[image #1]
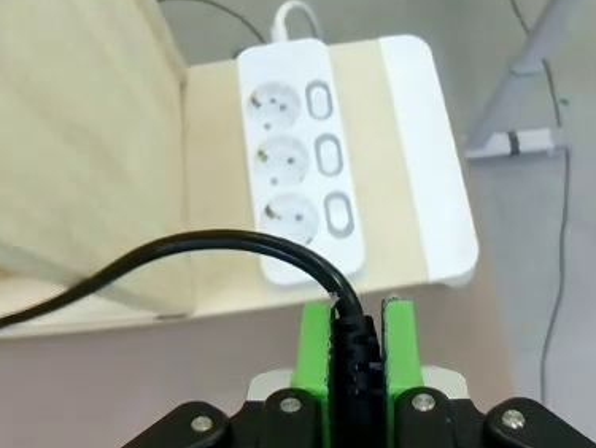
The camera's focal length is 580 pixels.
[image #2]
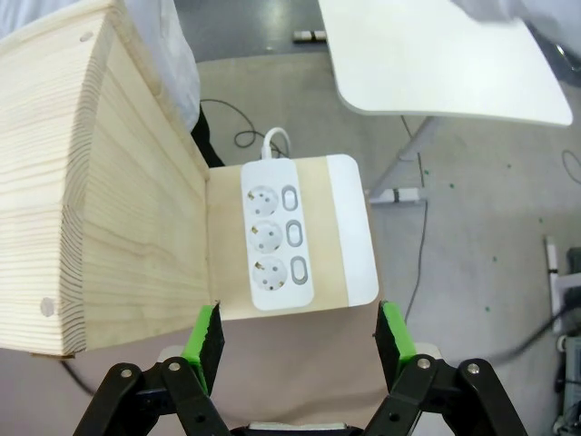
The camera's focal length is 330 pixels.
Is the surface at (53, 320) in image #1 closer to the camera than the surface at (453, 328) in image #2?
Yes.

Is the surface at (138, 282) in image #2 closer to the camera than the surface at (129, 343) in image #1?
Yes.

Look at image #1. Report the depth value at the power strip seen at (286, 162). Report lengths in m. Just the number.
0.383

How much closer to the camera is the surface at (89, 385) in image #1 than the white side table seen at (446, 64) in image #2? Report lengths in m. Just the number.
0.115

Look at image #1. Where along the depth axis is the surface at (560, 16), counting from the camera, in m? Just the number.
0.781

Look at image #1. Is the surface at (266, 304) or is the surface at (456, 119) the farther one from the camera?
surface at (456, 119)

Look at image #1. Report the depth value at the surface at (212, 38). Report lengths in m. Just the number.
1.568

